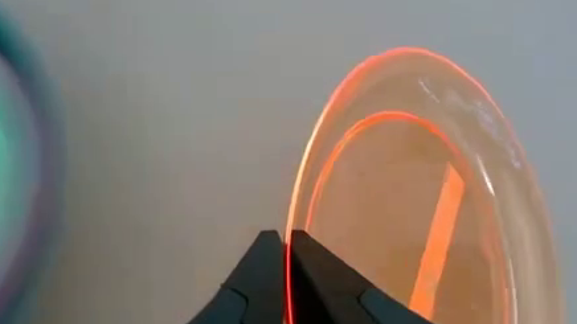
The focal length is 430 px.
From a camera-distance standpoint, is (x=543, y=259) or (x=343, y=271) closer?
(x=343, y=271)

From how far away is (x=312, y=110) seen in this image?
24.9 centimetres

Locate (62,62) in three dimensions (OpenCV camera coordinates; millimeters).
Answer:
(-119, -53, 218)

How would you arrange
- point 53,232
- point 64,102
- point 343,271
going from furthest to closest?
point 64,102 → point 53,232 → point 343,271

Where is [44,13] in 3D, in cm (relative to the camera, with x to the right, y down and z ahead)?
(-13.5, -8.2, 22.7)

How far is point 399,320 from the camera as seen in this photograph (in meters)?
0.065

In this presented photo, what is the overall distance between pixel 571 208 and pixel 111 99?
0.876 feet

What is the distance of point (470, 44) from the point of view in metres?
0.310

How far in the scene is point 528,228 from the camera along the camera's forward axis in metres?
0.251

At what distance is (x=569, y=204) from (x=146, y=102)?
0.250 meters

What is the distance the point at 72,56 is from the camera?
0.221m

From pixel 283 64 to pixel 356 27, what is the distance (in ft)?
0.203

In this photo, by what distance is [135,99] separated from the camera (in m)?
0.220

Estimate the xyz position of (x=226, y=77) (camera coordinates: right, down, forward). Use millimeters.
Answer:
(-35, -47, 243)

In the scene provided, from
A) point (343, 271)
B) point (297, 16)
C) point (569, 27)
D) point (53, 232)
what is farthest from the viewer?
point (569, 27)

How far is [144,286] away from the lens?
0.180 m

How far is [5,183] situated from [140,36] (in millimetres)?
124

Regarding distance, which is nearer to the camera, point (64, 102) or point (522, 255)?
point (64, 102)

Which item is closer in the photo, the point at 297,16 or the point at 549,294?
the point at 549,294

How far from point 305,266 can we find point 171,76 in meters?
0.177

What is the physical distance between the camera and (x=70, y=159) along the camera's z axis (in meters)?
0.196

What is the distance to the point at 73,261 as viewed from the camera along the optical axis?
176mm

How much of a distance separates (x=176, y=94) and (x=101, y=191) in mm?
67
